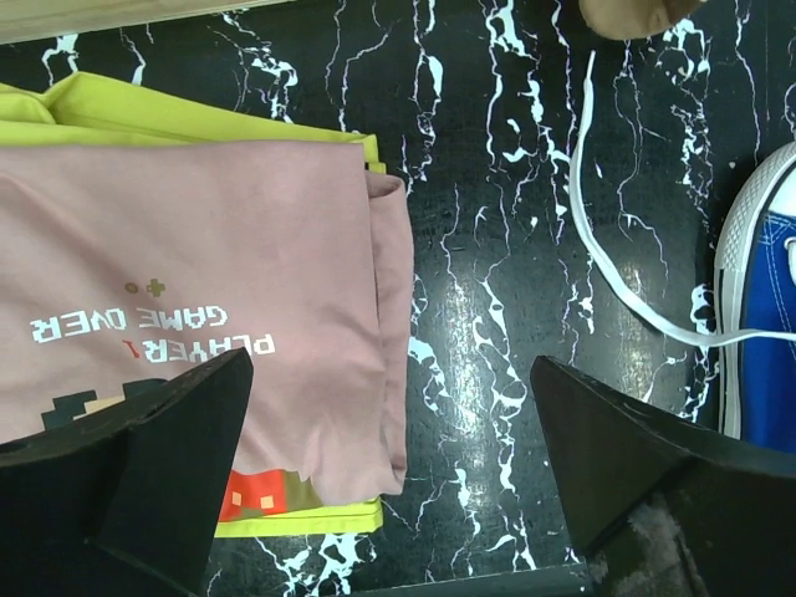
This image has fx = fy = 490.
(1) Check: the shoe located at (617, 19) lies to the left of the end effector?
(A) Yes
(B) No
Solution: B
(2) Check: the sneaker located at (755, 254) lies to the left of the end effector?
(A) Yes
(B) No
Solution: B
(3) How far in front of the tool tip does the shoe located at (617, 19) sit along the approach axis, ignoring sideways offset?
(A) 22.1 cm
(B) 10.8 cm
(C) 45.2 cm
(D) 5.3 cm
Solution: A
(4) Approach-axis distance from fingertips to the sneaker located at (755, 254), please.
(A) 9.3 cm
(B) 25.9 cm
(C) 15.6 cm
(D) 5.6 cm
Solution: C
